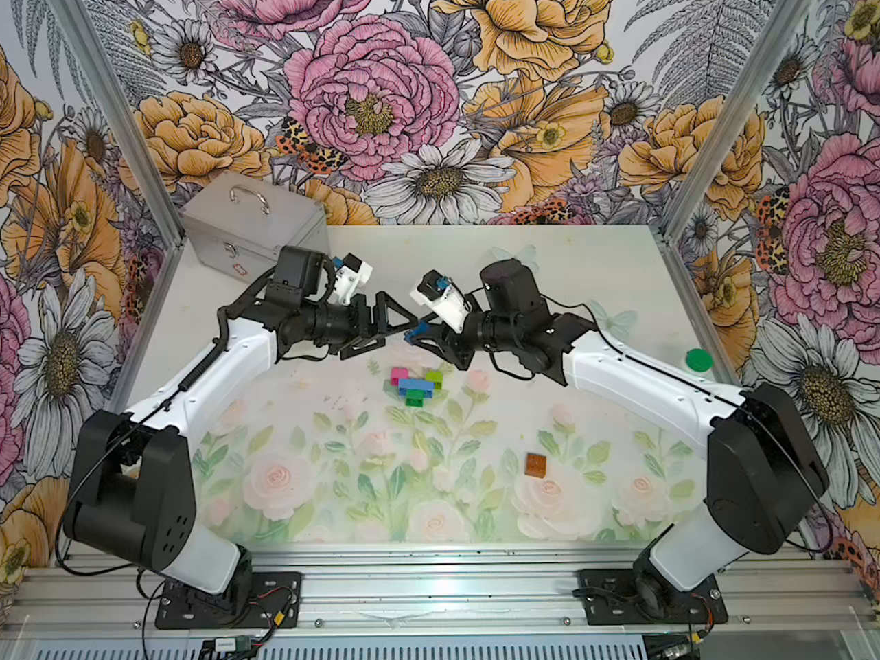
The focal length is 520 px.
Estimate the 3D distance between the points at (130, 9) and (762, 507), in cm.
109.9
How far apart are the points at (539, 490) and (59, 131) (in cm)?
98.9
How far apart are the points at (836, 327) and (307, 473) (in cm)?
87.2
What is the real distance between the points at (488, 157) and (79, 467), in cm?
91.5
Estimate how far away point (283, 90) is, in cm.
100.2
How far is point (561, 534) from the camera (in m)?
0.817
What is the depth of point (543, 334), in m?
0.637
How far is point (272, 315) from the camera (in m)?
0.629
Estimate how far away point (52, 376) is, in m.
0.841
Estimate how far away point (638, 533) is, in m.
0.817
